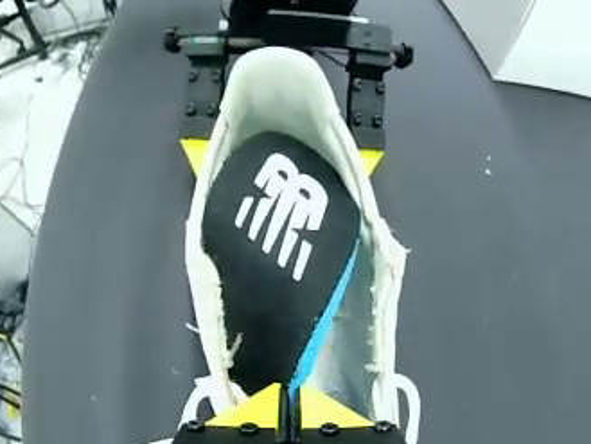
[request] Guess how far point 232,349 is from the lens. Give it in inches. Round it.
[reply] 5 inches
[request] Can you tell how far point 87,150 is from the camera, in inches? Round it.
[reply] 11 inches
[request] In this picture, how far from the camera is point 491,196, in inches? Round it.
[reply] 10 inches
[request] Which one's further back, point 557,270 or point 566,389?
[reply] Point 557,270
[request] Guess how far point 401,121 is from the lens. Give it in inches. Round it.
[reply] 12 inches
[request] the depth at point 441,281, in inches? Round it.
[reply] 9 inches
